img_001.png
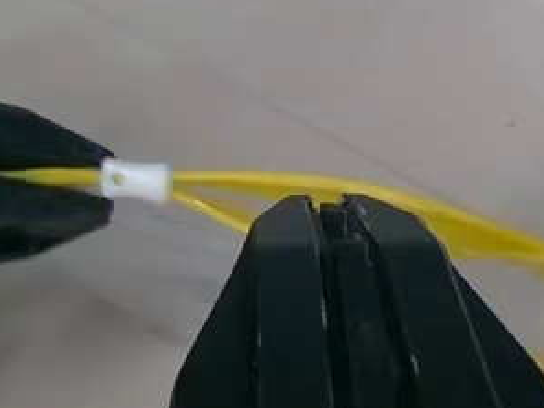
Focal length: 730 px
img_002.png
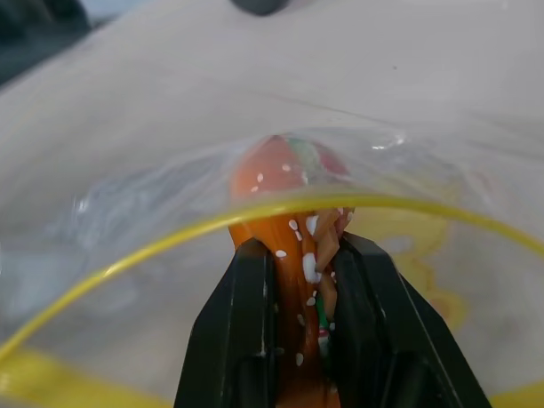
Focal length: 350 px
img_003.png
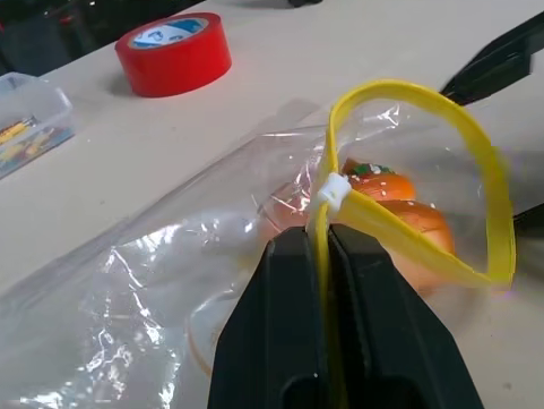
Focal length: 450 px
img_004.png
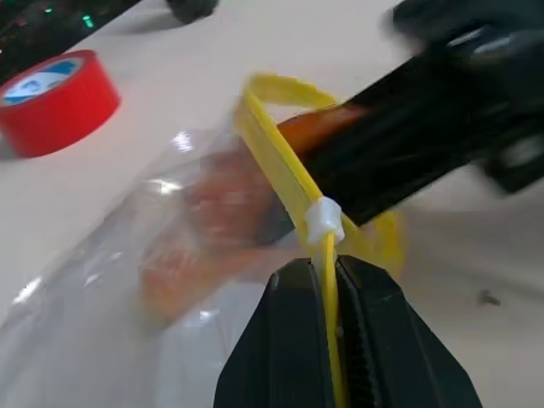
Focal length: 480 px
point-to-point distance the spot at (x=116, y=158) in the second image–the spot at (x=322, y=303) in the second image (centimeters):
25.0
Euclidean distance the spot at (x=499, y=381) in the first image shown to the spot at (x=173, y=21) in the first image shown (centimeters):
35.9
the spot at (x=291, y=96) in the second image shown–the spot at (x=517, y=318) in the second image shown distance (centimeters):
19.9
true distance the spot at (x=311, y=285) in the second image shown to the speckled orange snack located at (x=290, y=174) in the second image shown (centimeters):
2.5
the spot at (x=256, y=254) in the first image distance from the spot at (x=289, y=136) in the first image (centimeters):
24.5
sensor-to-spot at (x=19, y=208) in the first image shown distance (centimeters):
11.6
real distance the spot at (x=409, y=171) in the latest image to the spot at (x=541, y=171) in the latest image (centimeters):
3.6
